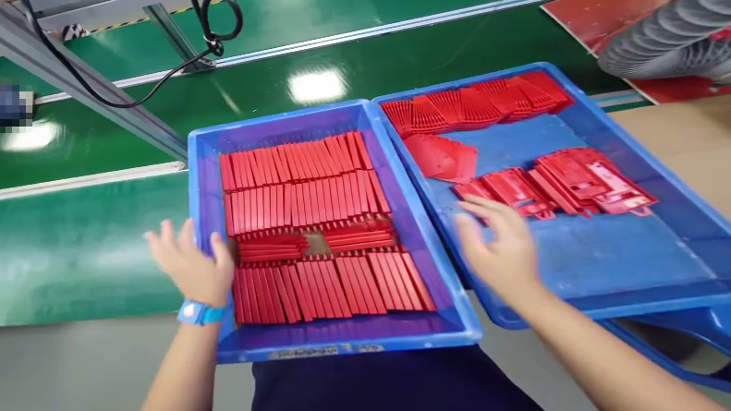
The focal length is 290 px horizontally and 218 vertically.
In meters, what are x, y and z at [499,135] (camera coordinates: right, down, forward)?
(0.272, -0.202, 0.699)

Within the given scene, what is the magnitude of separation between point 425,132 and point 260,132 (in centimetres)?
34.3

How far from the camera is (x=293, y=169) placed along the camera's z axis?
56.3 centimetres

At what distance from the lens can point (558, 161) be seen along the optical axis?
666 millimetres

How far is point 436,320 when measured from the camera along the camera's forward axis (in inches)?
21.41

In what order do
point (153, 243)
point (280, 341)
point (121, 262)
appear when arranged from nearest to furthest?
point (153, 243)
point (280, 341)
point (121, 262)

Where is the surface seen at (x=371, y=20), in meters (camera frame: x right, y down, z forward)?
(0.035, -0.701, 0.757)

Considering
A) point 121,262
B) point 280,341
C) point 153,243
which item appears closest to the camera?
point 153,243

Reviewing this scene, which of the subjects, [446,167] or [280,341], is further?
[446,167]

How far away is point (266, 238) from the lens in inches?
21.31

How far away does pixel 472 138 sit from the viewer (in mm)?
688

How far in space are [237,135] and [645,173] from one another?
2.368ft

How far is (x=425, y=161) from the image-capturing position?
63.2 centimetres

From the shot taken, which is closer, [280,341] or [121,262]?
[280,341]

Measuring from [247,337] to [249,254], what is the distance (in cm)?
16.3

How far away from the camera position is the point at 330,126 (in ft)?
1.979

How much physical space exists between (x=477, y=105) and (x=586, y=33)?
1.435 feet

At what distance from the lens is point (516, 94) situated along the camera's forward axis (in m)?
0.651

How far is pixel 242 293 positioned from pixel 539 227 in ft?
1.811

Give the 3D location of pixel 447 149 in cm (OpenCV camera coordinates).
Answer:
(15.6, -15.1, 63.4)

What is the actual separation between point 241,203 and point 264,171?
0.319ft

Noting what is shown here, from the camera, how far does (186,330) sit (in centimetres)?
34.0
